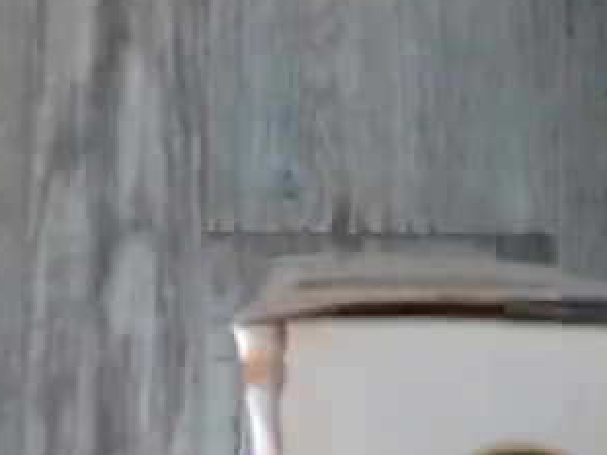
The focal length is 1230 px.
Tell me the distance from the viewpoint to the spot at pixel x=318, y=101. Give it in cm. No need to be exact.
47 cm

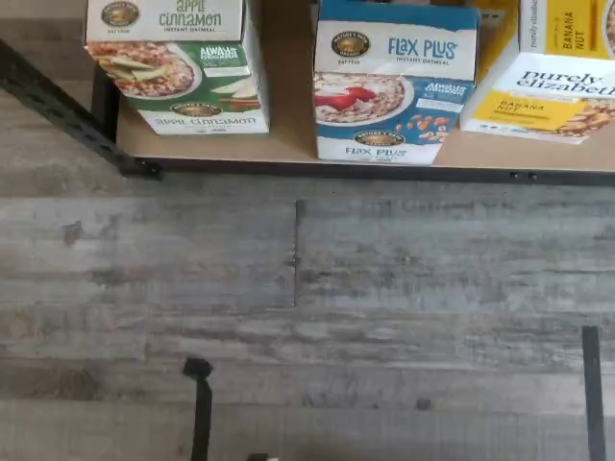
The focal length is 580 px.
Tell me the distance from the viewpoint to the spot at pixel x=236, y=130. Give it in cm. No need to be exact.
63 cm

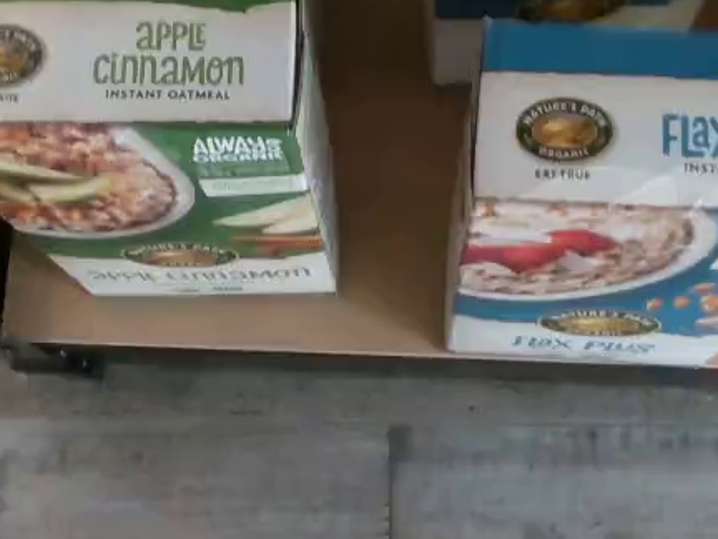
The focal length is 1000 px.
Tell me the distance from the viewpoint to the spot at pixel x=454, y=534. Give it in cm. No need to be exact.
55 cm

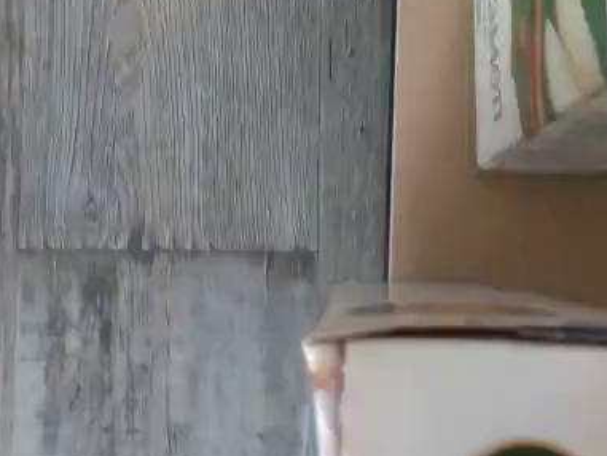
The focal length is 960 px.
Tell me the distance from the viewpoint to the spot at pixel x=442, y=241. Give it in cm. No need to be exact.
34 cm

